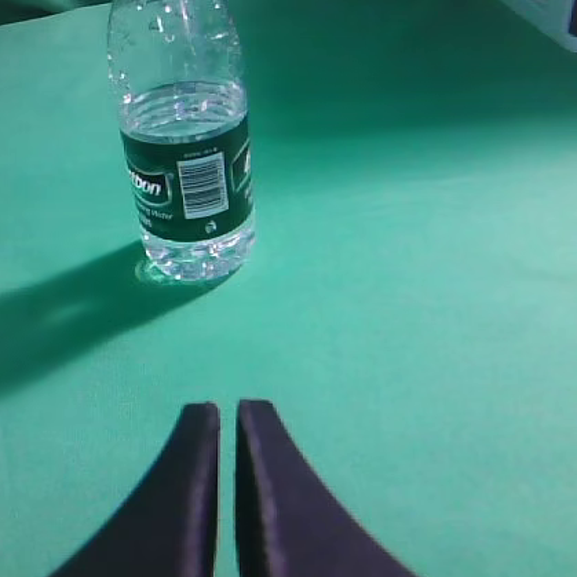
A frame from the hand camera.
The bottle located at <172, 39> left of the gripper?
Yep
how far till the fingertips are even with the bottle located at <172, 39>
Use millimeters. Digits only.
194
